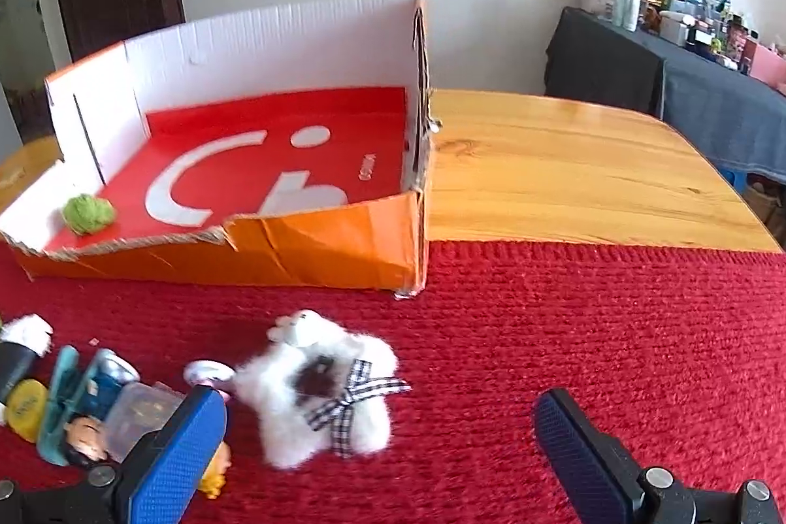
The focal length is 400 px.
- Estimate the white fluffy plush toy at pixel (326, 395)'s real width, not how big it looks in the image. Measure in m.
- roughly 0.055 m
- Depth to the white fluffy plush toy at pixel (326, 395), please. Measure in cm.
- roughly 13.6 cm
